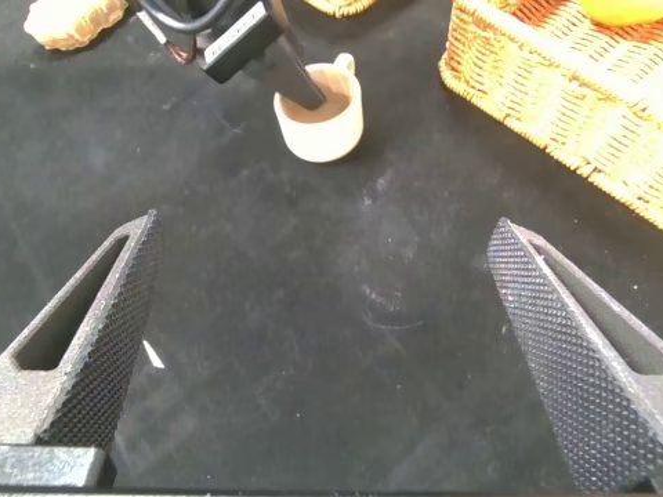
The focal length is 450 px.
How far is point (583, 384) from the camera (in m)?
0.085
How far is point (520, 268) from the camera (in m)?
0.112
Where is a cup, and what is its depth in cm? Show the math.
Location: (318, 131)
Endpoints: (280, 126), (360, 100)
Size in the image = sqrt((360 - 280)^2 + (126 - 100)^2) = 84 px
Physical size ≈ 5.3 cm
Depth = focal length * physical size / size in the image = 450 * 5.3 / 84 = 28.4 cm
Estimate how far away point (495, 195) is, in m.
0.274
